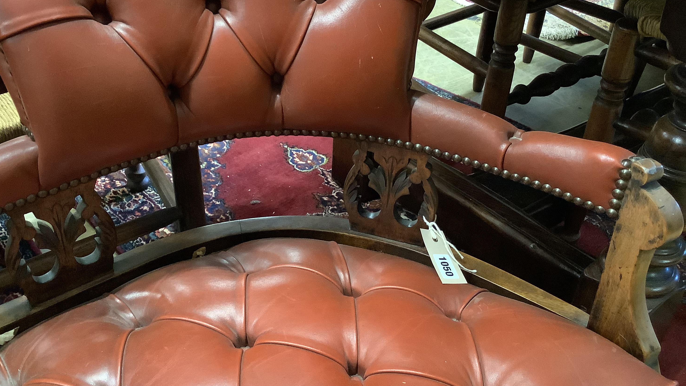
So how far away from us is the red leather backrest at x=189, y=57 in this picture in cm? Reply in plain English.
That's 81.2 cm.

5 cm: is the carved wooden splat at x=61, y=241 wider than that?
Yes

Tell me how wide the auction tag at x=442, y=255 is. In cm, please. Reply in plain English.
Maybe 2.8 cm.

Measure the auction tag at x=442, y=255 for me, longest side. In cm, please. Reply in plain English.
I make the auction tag at x=442, y=255 about 7.7 cm.

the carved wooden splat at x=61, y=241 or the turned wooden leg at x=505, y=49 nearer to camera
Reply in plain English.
The carved wooden splat is closer.

